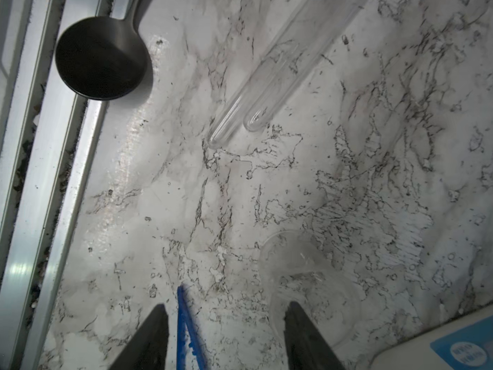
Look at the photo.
In the direction the gripper is pointing, how far off is the black spoon (inches)? No need to be exact. Don't use digits.
four inches
Side of the black spoon with respect to the end effector: left or right?
left
Homework: given the wrist camera view, must the robot's hand move up or down to point directly at the black spoon?
up
